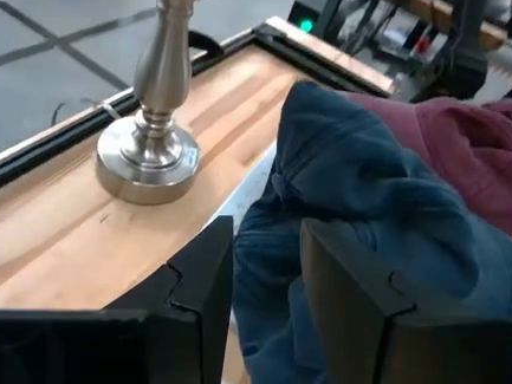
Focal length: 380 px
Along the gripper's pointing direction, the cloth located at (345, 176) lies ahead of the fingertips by 11.2 centimeters.
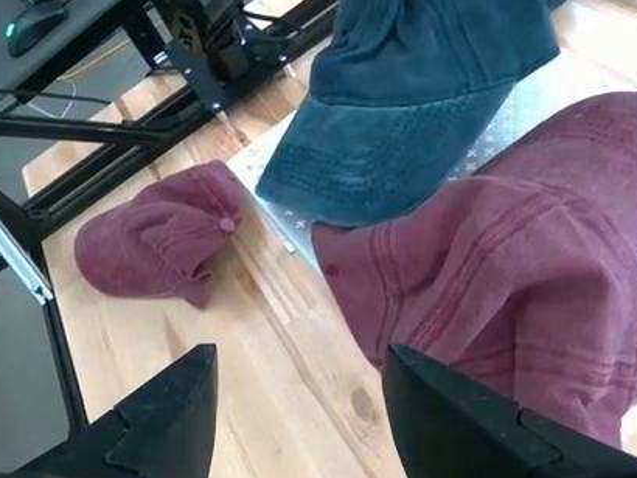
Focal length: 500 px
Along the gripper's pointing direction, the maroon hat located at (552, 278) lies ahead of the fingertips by 10.9 centimeters.
